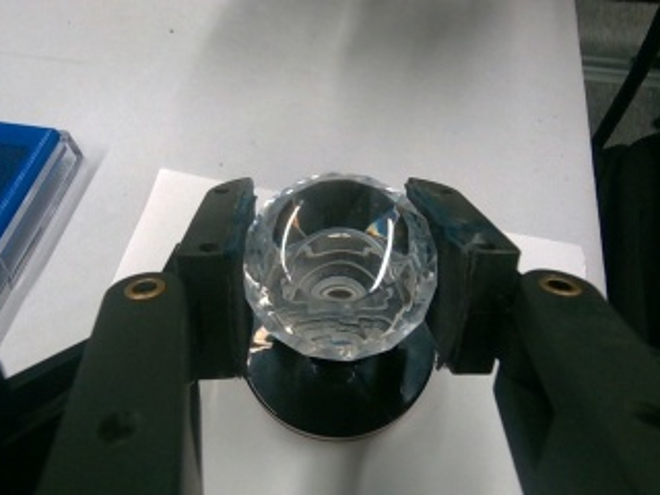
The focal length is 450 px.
- the spot at pixel (x=450, y=178) depth value: 163 millimeters
- proximity winner the spot at pixel (x=48, y=40) vs the small white sheet @ (x=182, y=201): The small white sheet @ (x=182, y=201)
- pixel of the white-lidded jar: Not in frame
- the spot at pixel (x=13, y=95) depth value: 182 millimeters
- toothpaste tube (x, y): No toothpaste tube visible
